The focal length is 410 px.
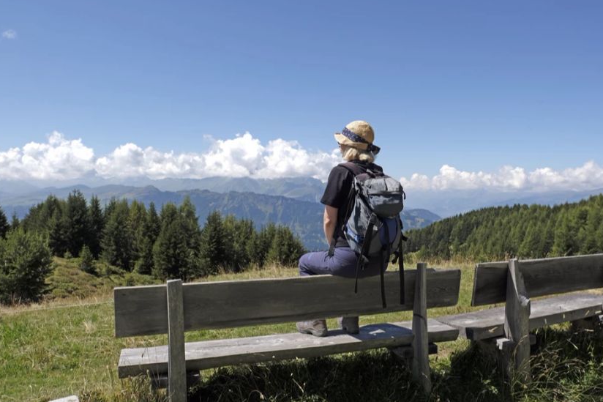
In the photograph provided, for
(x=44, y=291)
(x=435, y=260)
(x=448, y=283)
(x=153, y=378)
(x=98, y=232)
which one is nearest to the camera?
(x=153, y=378)

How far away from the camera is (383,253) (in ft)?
11.9

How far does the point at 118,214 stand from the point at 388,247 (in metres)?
80.6

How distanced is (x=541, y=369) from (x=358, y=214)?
284cm

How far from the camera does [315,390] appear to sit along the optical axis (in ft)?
12.3

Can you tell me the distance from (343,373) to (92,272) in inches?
2790

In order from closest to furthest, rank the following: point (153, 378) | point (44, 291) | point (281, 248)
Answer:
point (153, 378) < point (44, 291) < point (281, 248)

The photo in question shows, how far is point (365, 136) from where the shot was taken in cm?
420

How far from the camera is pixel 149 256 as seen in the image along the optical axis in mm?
70398

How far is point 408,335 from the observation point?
3935mm

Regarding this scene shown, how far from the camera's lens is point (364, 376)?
4110mm

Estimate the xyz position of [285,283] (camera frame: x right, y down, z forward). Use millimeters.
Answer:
(-136, 676, 3377)

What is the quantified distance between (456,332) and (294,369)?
1730 mm

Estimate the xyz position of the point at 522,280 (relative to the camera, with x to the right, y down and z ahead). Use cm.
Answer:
(234, 85, 438)

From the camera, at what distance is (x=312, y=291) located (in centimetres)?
349

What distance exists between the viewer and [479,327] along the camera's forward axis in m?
4.37

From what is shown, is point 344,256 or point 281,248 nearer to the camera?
point 344,256

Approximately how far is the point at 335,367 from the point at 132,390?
1.92 metres

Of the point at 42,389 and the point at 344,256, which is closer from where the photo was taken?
the point at 344,256

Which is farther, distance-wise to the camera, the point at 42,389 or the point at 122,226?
the point at 122,226

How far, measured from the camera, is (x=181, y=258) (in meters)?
66.2

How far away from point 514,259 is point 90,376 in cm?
528

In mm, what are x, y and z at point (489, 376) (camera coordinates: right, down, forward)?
(1961, 1822, 4293)
